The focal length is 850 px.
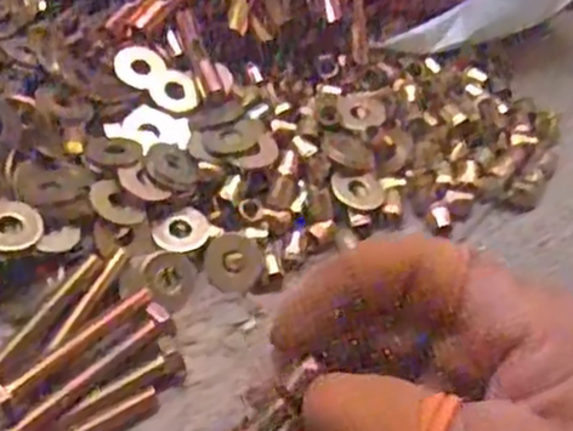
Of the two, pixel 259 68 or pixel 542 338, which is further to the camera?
pixel 259 68

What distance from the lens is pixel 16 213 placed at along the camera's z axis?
11.06 inches

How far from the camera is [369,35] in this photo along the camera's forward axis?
1.217ft

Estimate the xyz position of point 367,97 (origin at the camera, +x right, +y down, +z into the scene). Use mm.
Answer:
(34, -50, 358)

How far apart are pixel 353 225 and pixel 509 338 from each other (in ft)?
0.377

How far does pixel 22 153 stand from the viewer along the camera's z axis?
11.72 inches

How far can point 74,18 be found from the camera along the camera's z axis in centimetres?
34.1

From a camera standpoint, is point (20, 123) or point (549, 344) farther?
point (20, 123)

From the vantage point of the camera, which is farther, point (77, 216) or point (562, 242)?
point (562, 242)

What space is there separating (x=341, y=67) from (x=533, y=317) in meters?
0.183

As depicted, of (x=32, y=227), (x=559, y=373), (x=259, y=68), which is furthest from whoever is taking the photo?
(x=259, y=68)

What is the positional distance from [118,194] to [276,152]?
6.3 centimetres

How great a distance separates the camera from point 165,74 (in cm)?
33.6

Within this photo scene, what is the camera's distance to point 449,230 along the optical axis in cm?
32.2

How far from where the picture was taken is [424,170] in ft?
1.102

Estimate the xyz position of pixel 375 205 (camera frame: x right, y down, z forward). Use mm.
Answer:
(34, -4, 324)

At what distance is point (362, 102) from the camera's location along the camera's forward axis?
357 millimetres

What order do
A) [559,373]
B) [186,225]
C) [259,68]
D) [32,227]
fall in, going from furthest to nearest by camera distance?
[259,68], [186,225], [32,227], [559,373]

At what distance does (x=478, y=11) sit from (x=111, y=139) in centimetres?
16.8

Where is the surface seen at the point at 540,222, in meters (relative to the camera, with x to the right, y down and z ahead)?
(0.098, 0.003, 0.329)

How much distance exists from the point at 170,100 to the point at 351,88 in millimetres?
81

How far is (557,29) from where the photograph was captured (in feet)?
1.270
